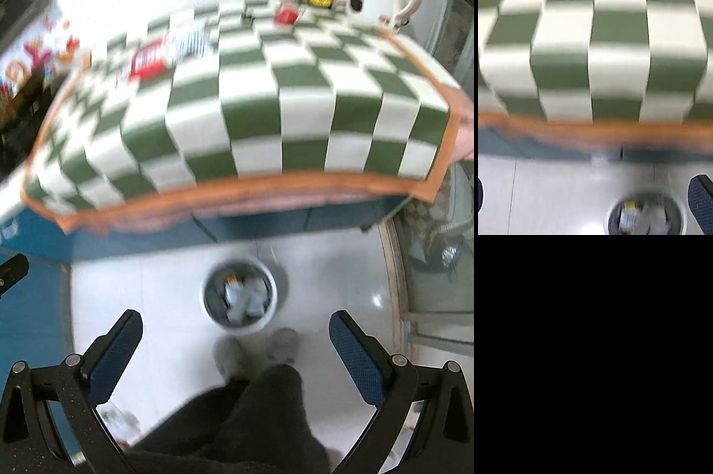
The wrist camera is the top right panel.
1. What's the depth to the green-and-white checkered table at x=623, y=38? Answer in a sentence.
The green-and-white checkered table at x=623, y=38 appears at a camera distance of 12.7in.
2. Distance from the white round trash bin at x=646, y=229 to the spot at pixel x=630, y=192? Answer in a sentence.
The estimated distance from the white round trash bin at x=646, y=229 to the spot at pixel x=630, y=192 is 5.6in.
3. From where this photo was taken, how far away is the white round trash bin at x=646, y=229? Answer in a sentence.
The photo places the white round trash bin at x=646, y=229 at a depth of 30.7in.
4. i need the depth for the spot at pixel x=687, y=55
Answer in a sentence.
The spot at pixel x=687, y=55 has a depth from the camera of 12.0in.
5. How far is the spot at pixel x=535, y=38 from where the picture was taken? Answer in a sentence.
The camera is separated from the spot at pixel x=535, y=38 by 13.2in.
